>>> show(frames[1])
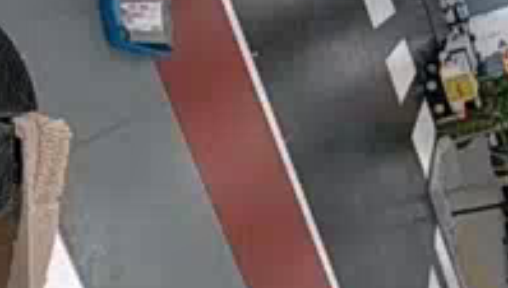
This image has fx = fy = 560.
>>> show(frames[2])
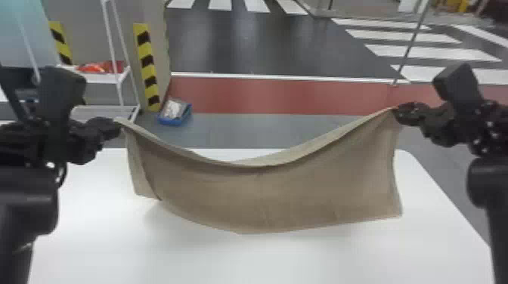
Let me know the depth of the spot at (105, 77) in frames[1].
roughly 1.87 metres
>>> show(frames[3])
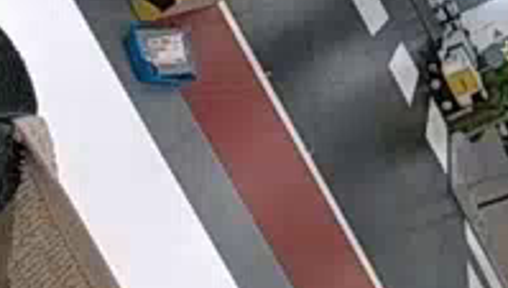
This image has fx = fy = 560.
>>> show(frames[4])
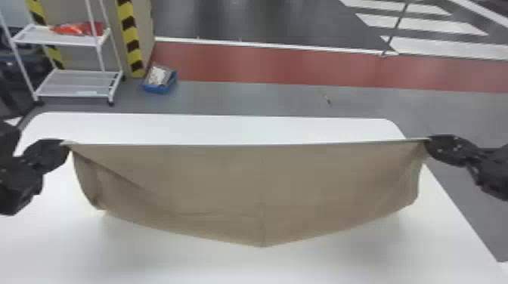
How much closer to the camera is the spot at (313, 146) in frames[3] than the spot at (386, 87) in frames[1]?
2.79 metres
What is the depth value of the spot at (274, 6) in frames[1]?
roughly 3.59 metres
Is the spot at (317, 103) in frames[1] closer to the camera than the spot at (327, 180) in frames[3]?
nope
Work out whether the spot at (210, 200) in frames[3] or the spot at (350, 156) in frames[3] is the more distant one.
the spot at (350, 156) in frames[3]
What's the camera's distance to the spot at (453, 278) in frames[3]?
roughly 4.86 metres
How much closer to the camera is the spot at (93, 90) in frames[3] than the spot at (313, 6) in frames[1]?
3.90 metres
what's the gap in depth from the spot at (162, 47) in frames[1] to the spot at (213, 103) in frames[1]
roughly 0.42 metres
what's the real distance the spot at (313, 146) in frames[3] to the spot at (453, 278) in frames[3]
roughly 2.34 metres
